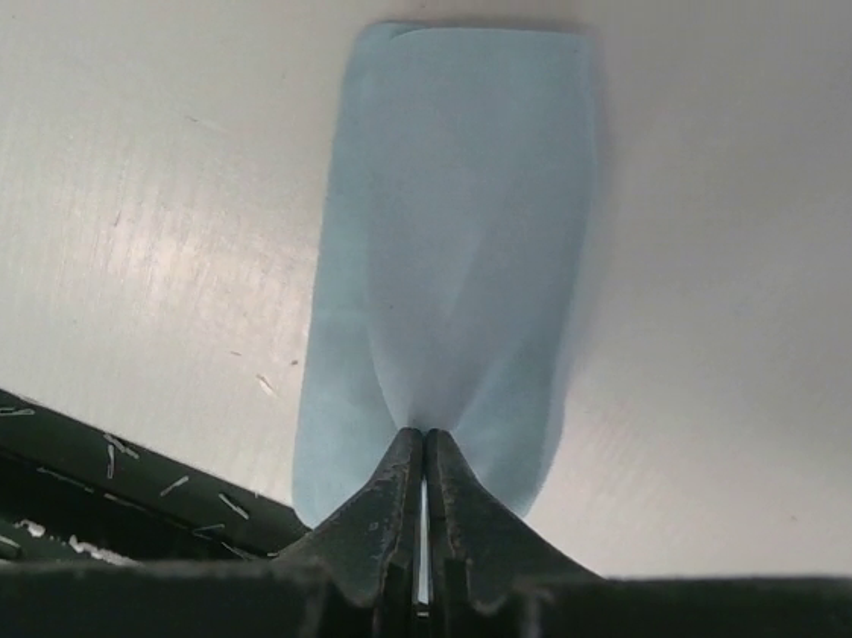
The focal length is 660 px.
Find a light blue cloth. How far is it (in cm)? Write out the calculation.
Pixel: (463, 155)
Opposite edges: (319, 263), (569, 296)
Size in pixels = √((569 - 319)² + (296 - 263)²) = 252 px
Actual size ≈ 6.1 cm
Distance = focal length · actual size / size in pixels = 660 · 6.1 / 252 = 16.0 cm
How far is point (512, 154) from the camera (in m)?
0.147
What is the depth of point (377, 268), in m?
0.159
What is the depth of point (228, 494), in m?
0.207
